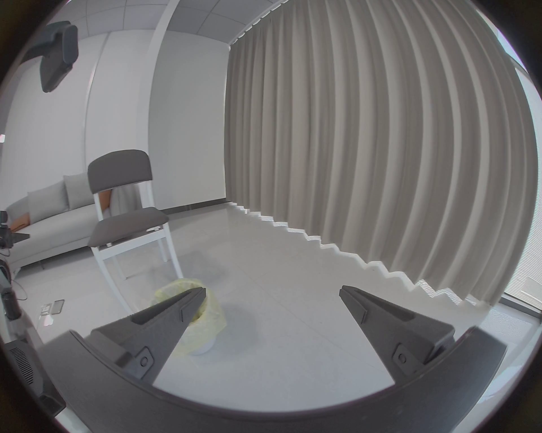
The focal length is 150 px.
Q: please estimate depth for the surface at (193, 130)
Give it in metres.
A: 1.79 m
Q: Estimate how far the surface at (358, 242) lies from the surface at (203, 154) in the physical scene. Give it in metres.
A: 2.30 m
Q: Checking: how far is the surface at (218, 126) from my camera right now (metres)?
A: 2.02 m
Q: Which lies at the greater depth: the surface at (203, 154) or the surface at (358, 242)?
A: The surface at (203, 154)
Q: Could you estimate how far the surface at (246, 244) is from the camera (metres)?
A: 1.26 m
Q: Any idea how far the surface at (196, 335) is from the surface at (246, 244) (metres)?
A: 0.92 m
